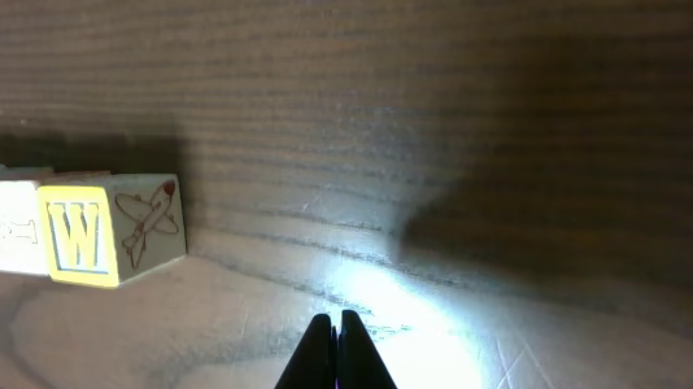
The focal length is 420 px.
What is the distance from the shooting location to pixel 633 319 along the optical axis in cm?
10.3

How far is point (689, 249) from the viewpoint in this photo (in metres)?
0.098

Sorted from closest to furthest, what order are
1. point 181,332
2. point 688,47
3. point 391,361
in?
1. point 688,47
2. point 391,361
3. point 181,332

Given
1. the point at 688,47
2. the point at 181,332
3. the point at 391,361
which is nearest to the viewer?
the point at 688,47

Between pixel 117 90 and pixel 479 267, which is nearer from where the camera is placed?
pixel 479 267

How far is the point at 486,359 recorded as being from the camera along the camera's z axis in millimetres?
117

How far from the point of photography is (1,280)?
0.602ft

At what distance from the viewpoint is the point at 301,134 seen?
0.124 metres

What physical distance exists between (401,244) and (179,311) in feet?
0.286

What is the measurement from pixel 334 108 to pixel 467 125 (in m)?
0.037

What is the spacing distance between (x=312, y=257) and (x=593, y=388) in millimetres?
82

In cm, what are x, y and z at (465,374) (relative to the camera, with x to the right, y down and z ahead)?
(3.3, 5.1, 12.0)

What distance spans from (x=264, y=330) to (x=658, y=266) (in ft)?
0.366

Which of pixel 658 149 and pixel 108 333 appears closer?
pixel 658 149

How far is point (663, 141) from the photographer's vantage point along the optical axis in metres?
0.096

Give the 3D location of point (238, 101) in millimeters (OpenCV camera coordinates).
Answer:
(-34, -29, 129)

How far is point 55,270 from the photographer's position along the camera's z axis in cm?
12.4

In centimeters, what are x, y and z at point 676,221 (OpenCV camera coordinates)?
(7.5, 0.6, 9.8)

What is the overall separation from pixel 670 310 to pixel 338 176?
0.286 ft

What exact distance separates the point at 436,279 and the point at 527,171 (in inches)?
1.47

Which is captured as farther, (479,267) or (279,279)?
(279,279)

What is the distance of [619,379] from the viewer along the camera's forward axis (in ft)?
0.350

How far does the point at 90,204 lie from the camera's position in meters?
0.115
